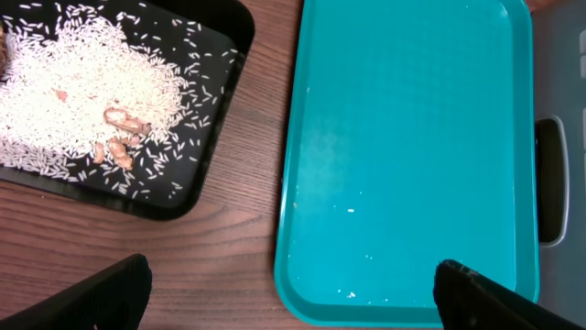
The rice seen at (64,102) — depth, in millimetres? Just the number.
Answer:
226
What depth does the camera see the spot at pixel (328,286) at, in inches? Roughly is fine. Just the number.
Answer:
11
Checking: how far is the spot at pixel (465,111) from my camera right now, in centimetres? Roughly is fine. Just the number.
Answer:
35
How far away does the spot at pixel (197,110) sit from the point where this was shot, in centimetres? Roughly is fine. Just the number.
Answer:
26
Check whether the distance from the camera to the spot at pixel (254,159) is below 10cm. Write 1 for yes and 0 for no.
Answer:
0
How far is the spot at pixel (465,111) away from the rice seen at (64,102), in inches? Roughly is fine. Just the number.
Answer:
16
